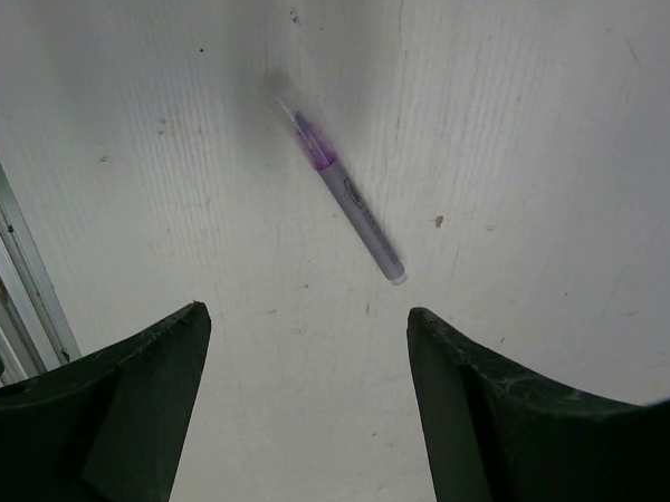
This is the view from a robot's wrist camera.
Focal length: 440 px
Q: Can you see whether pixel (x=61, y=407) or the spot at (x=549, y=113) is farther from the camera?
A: the spot at (x=549, y=113)
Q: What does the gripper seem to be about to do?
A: It seems to be about to pick up the pen from the pale surface.
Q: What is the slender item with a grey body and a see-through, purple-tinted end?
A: It is a pen or marker with a clear cap.
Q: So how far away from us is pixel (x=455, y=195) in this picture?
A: 0.226 meters
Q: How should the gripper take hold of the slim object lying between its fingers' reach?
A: Gently, across its middle
